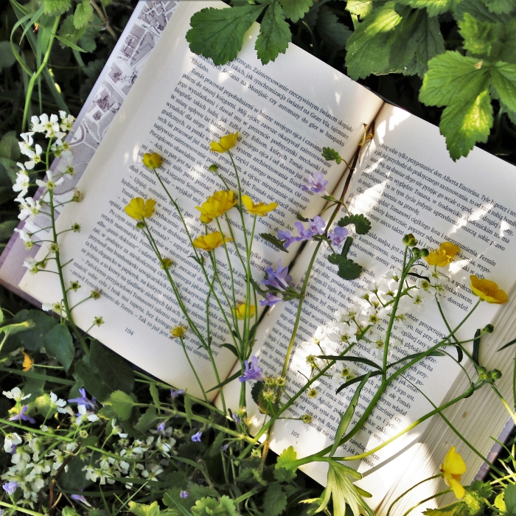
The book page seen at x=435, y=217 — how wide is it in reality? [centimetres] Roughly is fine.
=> The book page seen at x=435, y=217 measures 11 cm across.
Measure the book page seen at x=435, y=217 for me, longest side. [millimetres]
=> In real life, the book page seen at x=435, y=217 is about 213 mm long.
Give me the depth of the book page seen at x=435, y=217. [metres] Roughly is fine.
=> Measured from the camera, the book page seen at x=435, y=217 is 0.41 m away.
